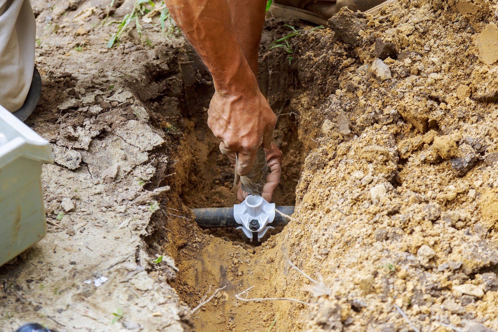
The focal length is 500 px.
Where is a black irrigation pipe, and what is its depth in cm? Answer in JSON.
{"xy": [228, 219], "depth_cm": 84.6}
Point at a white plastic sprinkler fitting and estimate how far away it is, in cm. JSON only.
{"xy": [254, 216], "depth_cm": 83.5}
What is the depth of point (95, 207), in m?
0.67
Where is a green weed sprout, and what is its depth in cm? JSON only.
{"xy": [286, 40], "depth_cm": 95.5}
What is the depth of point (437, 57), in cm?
69.4
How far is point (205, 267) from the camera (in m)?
0.72
